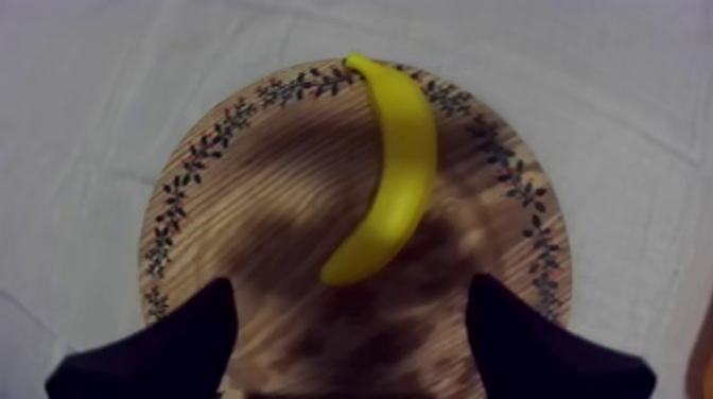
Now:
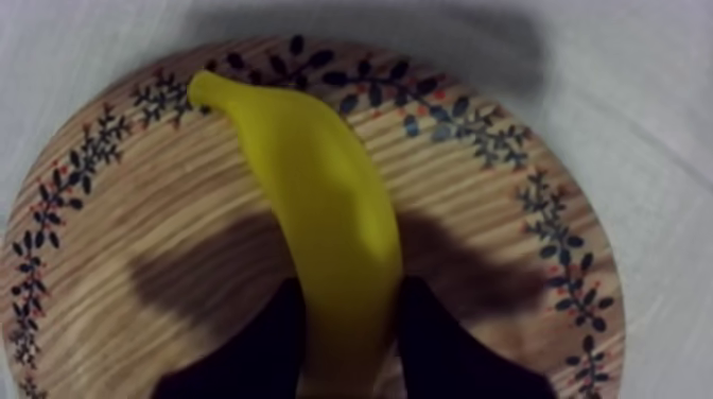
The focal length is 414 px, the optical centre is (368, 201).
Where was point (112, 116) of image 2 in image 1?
[244, 103]
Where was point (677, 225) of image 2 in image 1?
[591, 148]
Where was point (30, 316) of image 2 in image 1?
[168, 235]
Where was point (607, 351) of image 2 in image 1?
[552, 227]
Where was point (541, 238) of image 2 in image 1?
[487, 152]
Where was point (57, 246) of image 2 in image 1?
[199, 183]
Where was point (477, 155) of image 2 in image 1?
[442, 109]
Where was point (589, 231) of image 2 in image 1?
[517, 147]
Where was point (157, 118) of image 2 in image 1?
[272, 103]
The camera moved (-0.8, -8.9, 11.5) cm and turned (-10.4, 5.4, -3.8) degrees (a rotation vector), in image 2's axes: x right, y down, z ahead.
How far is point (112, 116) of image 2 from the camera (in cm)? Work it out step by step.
Match in image 1: (244, 103)
Lens distortion: too large to triangulate
Depth by eye: about 13.3 cm
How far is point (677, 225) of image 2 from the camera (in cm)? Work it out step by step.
Match in image 1: (591, 148)
Lens distortion: too large to triangulate
Depth by eye: about 15.8 cm
